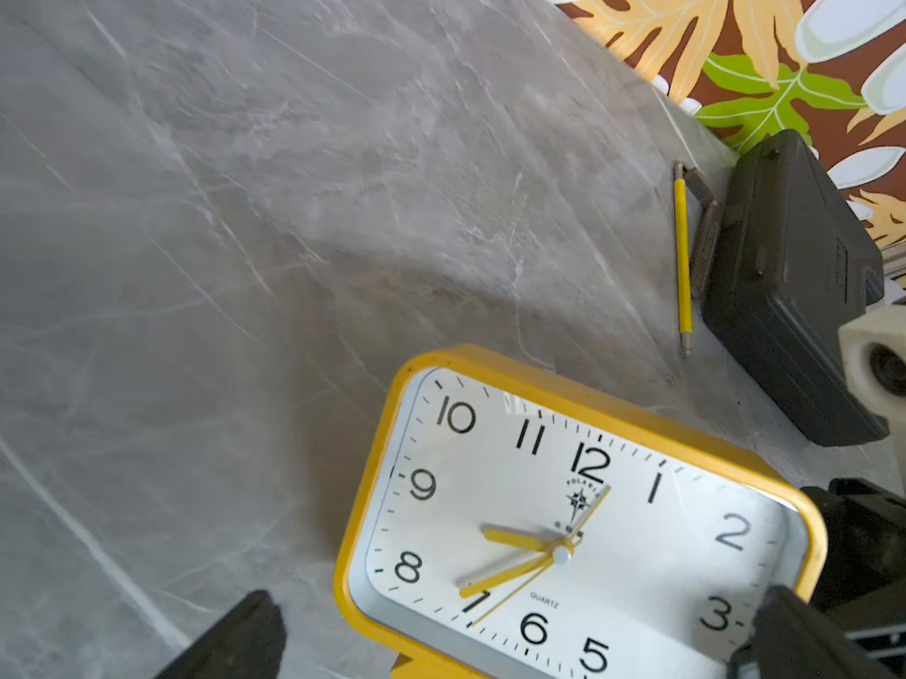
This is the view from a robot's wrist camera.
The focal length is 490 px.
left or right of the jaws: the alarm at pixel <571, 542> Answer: right
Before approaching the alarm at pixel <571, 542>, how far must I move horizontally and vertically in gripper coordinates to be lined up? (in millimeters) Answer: 18 right, 39 down
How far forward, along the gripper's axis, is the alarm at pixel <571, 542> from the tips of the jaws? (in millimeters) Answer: 53
